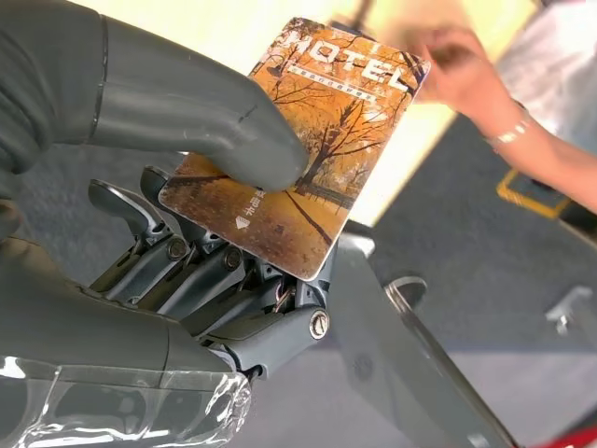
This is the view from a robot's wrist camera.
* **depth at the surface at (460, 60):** 38.6 centimeters
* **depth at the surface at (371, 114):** 13.5 centimeters
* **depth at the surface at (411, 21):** 38.4 centimeters
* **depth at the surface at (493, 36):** 42.9 centimeters
